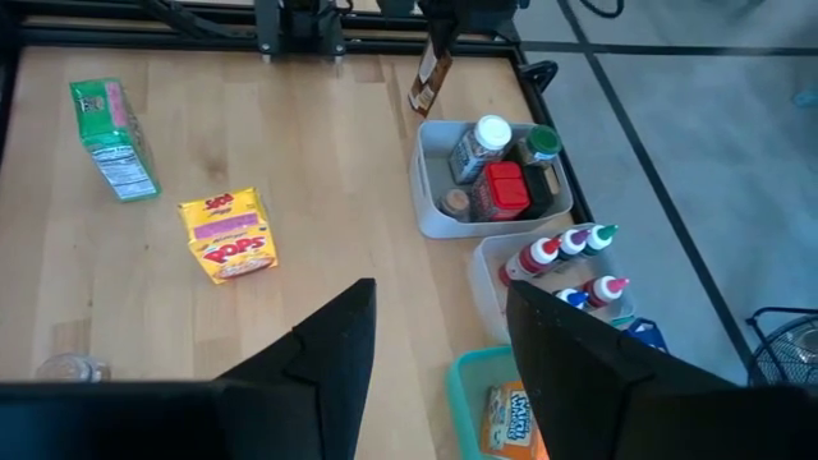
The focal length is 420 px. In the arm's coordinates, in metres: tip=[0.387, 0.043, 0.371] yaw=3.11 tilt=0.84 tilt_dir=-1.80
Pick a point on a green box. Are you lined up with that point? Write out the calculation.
Green box: pixel (111, 139)
Spot straight below the gripper: (342, 398)
Gap right in the picture: about -0.238 m
Gap up in the picture: about 0.211 m
Picture right, in the arm's axes = (cos(yaw), sin(yaw)) = (cos(3.11), sin(3.11)) = (-1.000, 0.032)
Picture up, in the arm's axes = (-sin(yaw), cos(yaw)) = (-0.032, -1.000)
Move = gap right * picture right + gap up * picture up = -0.238 * (-1.000, 0.032) + 0.211 * (-0.032, -1.000) = (0.231, -0.219) m
Target = tip + move = (0.387, 0.043) + (0.231, -0.219) = (0.618, -0.176) m
Distance to move = sqrt(0.231^2 + (-0.219)^2) = 0.318 m
Lined up (within 0.02 m)? 0.318 >= 0.02, so no
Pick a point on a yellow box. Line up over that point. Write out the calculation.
Yellow box: pixel (231, 243)
Spot straight below the gripper: (342, 398)
Gap right in the picture: about -0.121 m
Gap up in the picture: about 0.129 m
Picture right, in the arm's axes = (cos(yaw), sin(yaw)) = (cos(3.11), sin(3.11)) = (-1.000, 0.032)
Picture up, in the arm's axes = (-sin(yaw), cos(yaw)) = (-0.032, -1.000)
Move = gap right * picture right + gap up * picture up = -0.121 * (-1.000, 0.032) + 0.129 * (-0.032, -1.000) = (0.117, -0.133) m
Target = tip + move = (0.387, 0.043) + (0.117, -0.133) = (0.504, -0.090) m
Distance to move = sqrt(0.117^2 + (-0.133)^2) = 0.177 m
Lined up before the move (within 0.02 m)? 0.177 >= 0.02, so no
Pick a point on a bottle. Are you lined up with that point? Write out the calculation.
Bottle: pixel (529, 262)
Spot straight below the gripper: (342, 398)
Gap right in the picture: about 0.204 m
Gap up in the picture: about 0.149 m
Picture right, in the arm's axes = (cos(yaw), sin(yaw)) = (cos(3.11), sin(3.11)) = (-1.000, 0.032)
Picture up, in the arm's axes = (-sin(yaw), cos(yaw)) = (-0.032, -1.000)
Move = gap right * picture right + gap up * picture up = 0.204 * (-1.000, 0.032) + 0.149 * (-0.032, -1.000) = (-0.209, -0.142) m
Target = tip + move = (0.387, 0.043) + (-0.209, -0.142) = (0.178, -0.099) m
Distance to move = sqrt((-0.209)^2 + (-0.142)^2) = 0.253 m
Lined up (within 0.02 m)? 0.253 >= 0.02, so no
